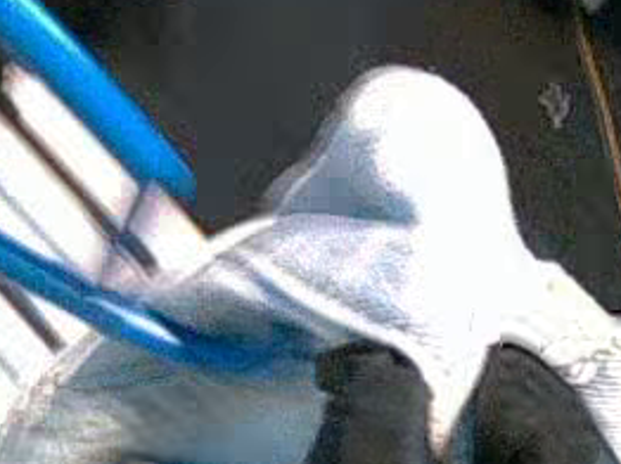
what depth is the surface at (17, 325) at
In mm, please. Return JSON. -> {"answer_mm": 859}
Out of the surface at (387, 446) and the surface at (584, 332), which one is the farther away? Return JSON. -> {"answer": "surface at (584, 332)"}
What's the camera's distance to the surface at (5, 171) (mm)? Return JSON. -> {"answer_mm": 931}
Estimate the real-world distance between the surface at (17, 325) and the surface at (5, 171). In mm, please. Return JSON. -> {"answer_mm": 161}
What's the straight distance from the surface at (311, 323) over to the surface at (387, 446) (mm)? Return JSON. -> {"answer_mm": 29}
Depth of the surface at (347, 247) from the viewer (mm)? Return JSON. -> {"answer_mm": 101}
